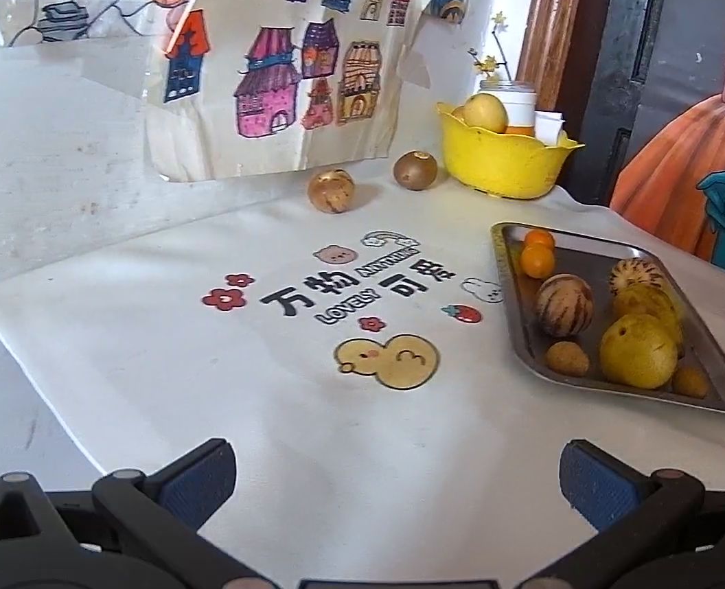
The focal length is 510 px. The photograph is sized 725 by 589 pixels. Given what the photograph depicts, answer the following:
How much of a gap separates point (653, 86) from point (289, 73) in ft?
2.366

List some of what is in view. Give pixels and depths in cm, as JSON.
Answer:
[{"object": "yellow bowl", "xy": [502, 160], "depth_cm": 62.9}, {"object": "steel tray", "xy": [712, 348], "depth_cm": 36.3}]

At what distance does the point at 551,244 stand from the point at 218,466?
46.0cm

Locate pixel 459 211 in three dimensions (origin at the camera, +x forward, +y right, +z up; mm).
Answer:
(605, 117, 102)

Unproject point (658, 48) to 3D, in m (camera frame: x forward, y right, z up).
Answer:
(0.765, 0.546, 0.477)

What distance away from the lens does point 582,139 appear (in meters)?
0.920

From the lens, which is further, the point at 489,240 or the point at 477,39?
the point at 477,39

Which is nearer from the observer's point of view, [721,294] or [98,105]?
[98,105]

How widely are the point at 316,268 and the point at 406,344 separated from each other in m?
0.119

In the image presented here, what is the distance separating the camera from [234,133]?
0.458 meters

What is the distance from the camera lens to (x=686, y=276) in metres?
0.556

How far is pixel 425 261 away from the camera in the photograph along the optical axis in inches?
18.21

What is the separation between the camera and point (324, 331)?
340 millimetres

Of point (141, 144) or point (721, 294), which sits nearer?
point (141, 144)

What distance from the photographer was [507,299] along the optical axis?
0.396 meters

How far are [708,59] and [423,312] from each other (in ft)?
2.695

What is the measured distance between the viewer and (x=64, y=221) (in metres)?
0.360

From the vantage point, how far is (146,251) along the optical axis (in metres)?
0.396
